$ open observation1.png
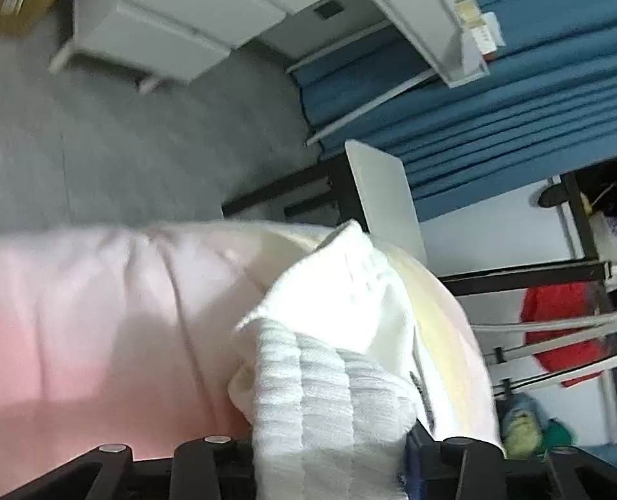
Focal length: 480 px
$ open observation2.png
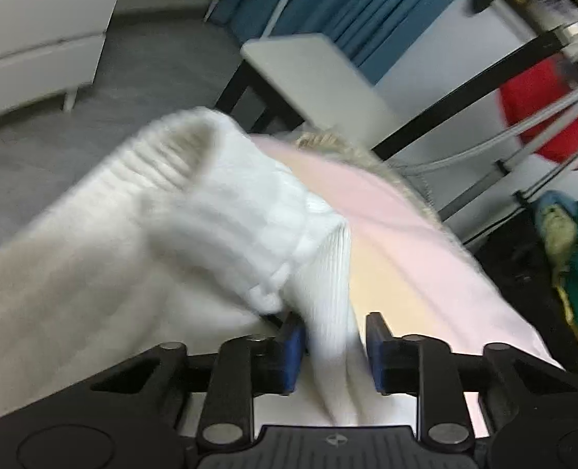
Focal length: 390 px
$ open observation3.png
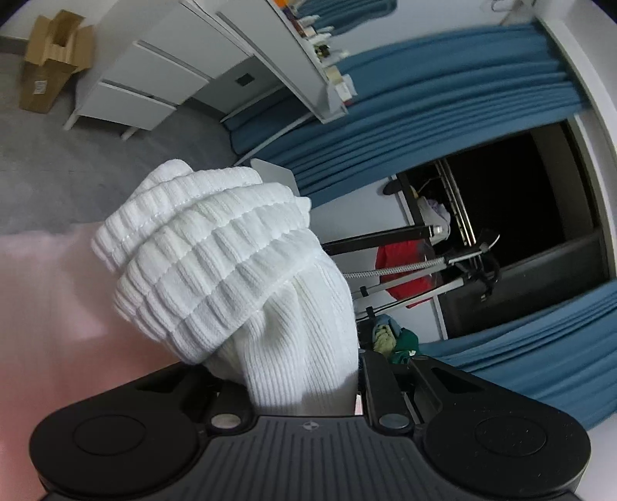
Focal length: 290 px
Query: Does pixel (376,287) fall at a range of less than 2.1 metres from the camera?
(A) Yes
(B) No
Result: A
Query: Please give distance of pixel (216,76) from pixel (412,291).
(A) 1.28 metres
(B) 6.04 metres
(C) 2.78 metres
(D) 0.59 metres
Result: A
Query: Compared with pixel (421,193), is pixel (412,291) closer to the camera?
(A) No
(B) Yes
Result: B
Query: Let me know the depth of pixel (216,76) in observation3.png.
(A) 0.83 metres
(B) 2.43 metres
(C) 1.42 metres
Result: A
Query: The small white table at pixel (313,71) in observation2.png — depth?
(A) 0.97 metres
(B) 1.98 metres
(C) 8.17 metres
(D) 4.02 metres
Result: A
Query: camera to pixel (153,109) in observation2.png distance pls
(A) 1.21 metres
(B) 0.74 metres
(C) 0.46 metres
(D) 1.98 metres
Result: A
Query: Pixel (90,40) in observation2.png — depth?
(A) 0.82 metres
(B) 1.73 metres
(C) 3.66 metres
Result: A
